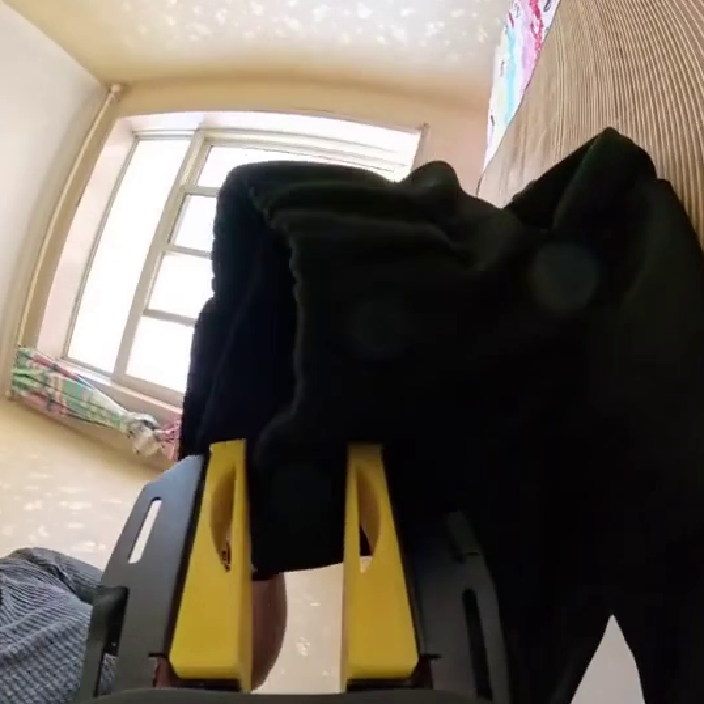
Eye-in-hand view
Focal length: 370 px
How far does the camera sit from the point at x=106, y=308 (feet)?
approx. 7.0 ft
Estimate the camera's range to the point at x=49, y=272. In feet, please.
approx. 6.4 ft
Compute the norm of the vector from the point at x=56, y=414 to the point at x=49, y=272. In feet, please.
approx. 3.2 ft
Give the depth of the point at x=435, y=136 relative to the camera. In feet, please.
approx. 5.7 ft
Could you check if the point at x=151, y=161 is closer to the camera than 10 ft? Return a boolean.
true
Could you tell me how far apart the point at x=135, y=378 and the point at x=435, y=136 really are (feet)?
approx. 6.9 ft
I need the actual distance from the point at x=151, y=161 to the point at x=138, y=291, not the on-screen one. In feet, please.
approx. 3.2 ft
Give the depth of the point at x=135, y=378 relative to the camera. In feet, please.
approx. 6.5 ft
